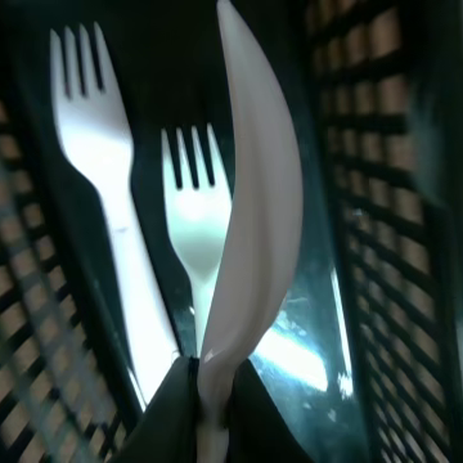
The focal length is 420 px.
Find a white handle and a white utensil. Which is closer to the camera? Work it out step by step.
White handle: pixel (151, 341), depth ~ 18.3 cm
White utensil: pixel (91, 117), depth ~ 15.9 cm
Depths: 15.9 < 18.3
Closer: white utensil
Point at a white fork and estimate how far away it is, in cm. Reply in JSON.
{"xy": [197, 206], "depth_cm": 16.5}
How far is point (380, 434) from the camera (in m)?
0.184
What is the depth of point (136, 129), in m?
0.160
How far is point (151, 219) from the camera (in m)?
0.171
